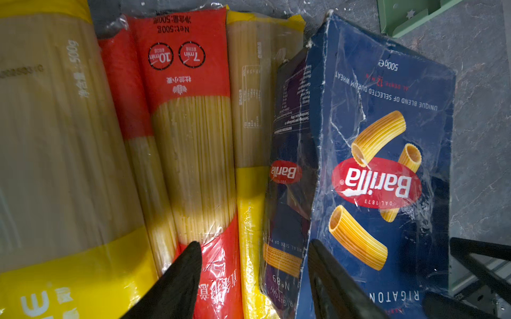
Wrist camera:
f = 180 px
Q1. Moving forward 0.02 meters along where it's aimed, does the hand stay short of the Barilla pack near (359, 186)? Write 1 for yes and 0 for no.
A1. 1

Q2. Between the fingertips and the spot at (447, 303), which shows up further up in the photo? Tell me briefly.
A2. In the photo, the fingertips appear further up.

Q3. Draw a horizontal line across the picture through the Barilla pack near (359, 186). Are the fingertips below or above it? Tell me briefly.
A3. In the picture, the fingertips are below the Barilla pack near (359, 186).

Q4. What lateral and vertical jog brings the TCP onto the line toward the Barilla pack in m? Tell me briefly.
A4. 0.072 meters right and 0.013 meters up, roughly.

